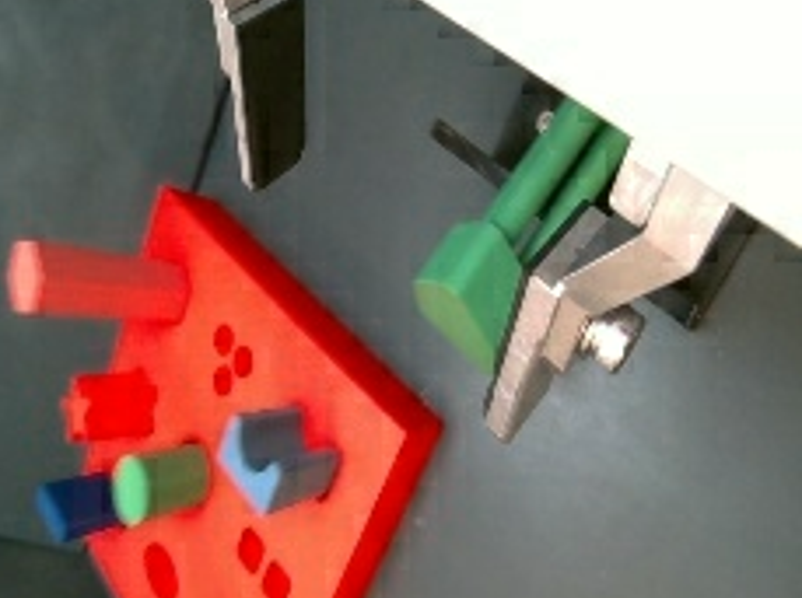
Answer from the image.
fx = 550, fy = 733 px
> Quick question, how long is the green cylinder located at (152,484)? Measure in inches. Roughly is fine. Just the number.
2
> Kindly provide the distance between the green cylinder located at (152,484) and the red board located at (285,589). Measure in inches. Roughly is fine. Just the number.
4
